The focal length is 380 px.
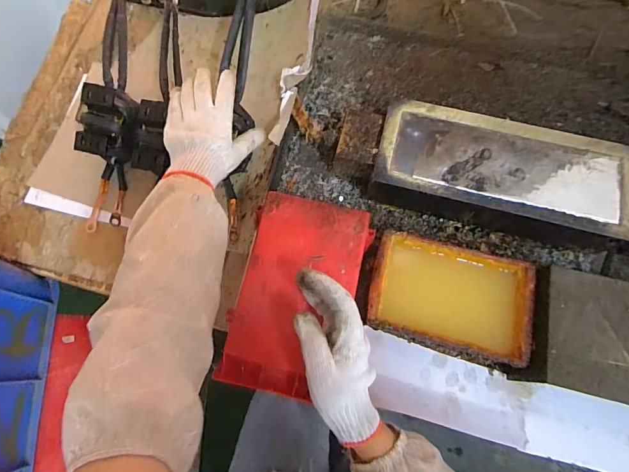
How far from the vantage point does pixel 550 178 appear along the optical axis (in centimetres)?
55.0

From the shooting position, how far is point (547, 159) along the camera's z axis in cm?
56.0

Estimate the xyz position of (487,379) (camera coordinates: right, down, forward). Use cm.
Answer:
(22.7, 19.1, 53.7)

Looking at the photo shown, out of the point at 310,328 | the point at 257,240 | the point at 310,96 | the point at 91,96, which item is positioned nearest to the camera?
the point at 310,328

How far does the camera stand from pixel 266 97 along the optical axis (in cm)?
65.9

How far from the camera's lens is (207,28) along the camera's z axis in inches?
28.03

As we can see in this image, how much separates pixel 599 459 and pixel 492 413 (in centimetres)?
12.9

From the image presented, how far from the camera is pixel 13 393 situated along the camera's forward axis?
1.647 ft

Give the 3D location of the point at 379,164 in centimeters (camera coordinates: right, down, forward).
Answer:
(8.7, -9.8, 54.0)

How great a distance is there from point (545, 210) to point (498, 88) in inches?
10.18

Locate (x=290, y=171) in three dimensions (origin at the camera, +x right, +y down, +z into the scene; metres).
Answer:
(-0.042, -0.103, 0.615)

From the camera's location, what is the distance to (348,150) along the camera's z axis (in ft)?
1.82

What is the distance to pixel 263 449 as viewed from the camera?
1.623ft

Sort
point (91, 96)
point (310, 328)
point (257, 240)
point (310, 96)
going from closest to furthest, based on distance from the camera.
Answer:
point (310, 328) → point (257, 240) → point (91, 96) → point (310, 96)

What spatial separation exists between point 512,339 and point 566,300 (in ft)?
0.26

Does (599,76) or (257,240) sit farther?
(599,76)

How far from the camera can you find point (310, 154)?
628 mm

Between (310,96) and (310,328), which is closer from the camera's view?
(310,328)

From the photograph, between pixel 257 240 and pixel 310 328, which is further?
pixel 257 240

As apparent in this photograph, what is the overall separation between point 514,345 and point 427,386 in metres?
0.12

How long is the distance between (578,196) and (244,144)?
44.8 cm

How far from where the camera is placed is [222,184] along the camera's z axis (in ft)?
2.05

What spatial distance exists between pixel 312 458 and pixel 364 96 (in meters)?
0.56
